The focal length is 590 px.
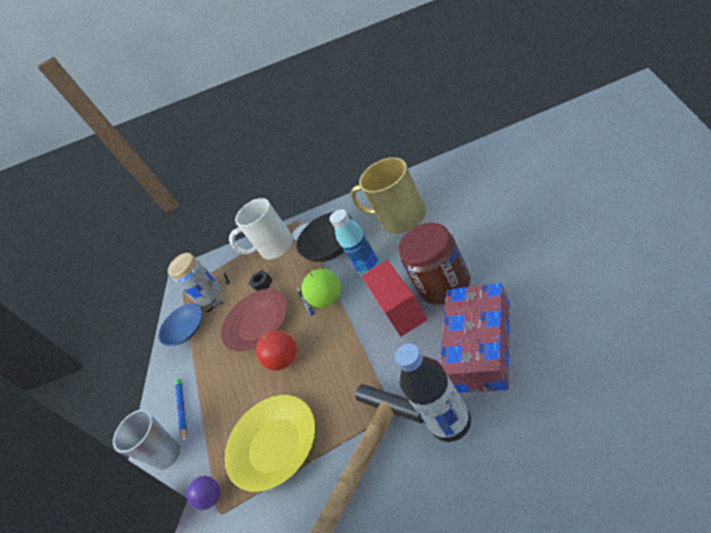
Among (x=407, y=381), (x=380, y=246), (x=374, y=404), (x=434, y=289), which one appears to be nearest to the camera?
(x=407, y=381)

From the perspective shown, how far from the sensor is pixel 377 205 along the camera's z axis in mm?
1057

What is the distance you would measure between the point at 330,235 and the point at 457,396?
51.4cm

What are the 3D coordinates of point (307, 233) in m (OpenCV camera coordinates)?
(-0.095, -0.066, 1.166)

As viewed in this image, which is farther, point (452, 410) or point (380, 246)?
point (380, 246)

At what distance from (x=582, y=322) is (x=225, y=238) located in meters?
2.184

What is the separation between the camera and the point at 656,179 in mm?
926

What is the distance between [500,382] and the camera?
2.563 ft

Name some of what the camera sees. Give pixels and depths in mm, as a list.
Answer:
- hammer (343, 490): 766 mm
- bowl (320, 240): 1169 mm
- jar (195, 279): 1146 mm
- plate (253, 320): 1099 mm

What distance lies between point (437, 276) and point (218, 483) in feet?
1.475

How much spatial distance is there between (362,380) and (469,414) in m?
0.186

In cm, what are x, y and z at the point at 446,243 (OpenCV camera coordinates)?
(13.5, -3.4, 87.2)

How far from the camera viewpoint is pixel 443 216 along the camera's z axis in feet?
3.537

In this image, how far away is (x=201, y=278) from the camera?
1.156 m

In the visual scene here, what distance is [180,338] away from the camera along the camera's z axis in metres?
1.157

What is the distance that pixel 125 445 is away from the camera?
36.78 inches

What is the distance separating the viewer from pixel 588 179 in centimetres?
98.6

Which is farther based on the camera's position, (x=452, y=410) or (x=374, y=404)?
(x=374, y=404)
